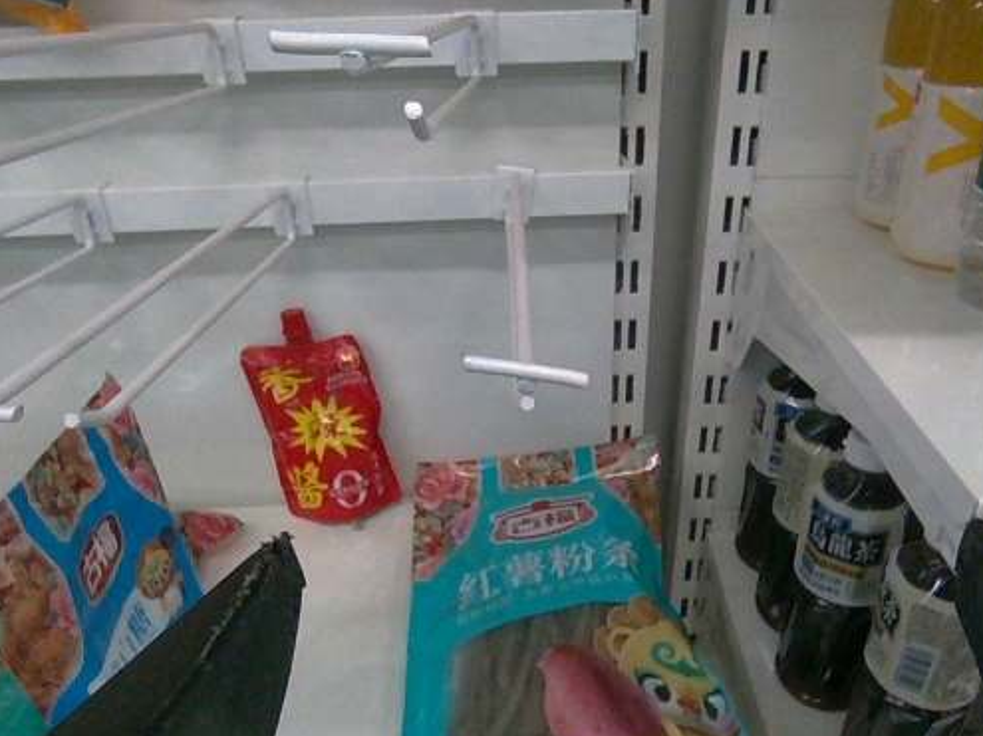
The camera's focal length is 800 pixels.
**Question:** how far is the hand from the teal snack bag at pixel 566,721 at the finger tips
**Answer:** 35.9cm.

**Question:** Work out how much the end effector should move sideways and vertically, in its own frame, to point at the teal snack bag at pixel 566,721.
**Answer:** Left by 0.1cm, down by 29.7cm.

